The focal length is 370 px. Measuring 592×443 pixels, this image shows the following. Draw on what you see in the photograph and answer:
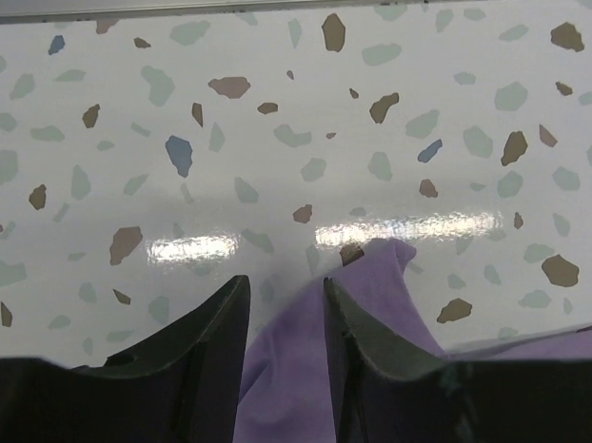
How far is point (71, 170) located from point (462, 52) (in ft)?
0.700

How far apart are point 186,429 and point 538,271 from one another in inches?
7.67

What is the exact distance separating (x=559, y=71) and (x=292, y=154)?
0.501 feet

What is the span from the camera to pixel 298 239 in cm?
19.1

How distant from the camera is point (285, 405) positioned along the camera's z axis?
0.186 meters

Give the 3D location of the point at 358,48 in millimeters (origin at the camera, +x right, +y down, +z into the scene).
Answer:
(33, -91, 195)

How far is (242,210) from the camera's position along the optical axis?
0.191 metres

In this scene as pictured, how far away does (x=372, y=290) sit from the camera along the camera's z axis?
0.616 ft

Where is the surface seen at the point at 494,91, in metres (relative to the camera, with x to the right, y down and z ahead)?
(0.107, -0.070, 0.195)

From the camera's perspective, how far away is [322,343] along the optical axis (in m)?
0.188

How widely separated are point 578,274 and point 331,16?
0.625ft

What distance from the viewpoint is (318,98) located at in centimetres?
19.4

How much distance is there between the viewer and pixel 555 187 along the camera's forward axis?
0.194 metres

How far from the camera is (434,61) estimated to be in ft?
0.641

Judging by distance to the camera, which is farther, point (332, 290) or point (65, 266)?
point (65, 266)

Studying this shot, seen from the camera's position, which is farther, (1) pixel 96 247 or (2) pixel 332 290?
(1) pixel 96 247

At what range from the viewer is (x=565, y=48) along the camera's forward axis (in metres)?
0.197

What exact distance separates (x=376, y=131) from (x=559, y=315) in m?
0.138

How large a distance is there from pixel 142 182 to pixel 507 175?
0.191 m

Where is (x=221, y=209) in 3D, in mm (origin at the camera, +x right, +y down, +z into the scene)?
(-38, -6, 191)

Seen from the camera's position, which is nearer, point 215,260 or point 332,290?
point 332,290
